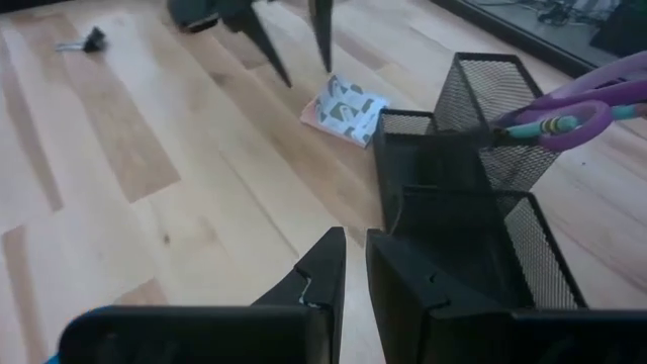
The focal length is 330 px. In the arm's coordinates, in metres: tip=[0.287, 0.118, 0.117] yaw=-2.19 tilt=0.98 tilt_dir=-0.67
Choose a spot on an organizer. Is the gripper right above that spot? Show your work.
Organizer: pixel (455, 172)
Going straight down, the gripper lands at: (324, 331)
Error right in the image ≈ 0.102 m
Error up in the image ≈ 0.112 m
Image right, in the arm's axes = (cos(yaw), sin(yaw)) = (cos(-2.19), sin(-2.19)) = (-0.580, -0.814)
Image up, in the arm's axes = (-sin(yaw), cos(yaw)) = (0.814, -0.580)
Move = error right * image right + error up * image up = 0.102 * (-0.580, -0.814) + 0.112 * (0.814, -0.580) = (0.032, -0.148) m
Goal = tip + move = (0.287, 0.118) + (0.032, -0.148) = (0.319, -0.030) m
Length of the move = sqrt(0.032^2 + (-0.148)^2) = 0.151 m
Lined up (within 0.02 m)? 0.151 >= 0.02, so no
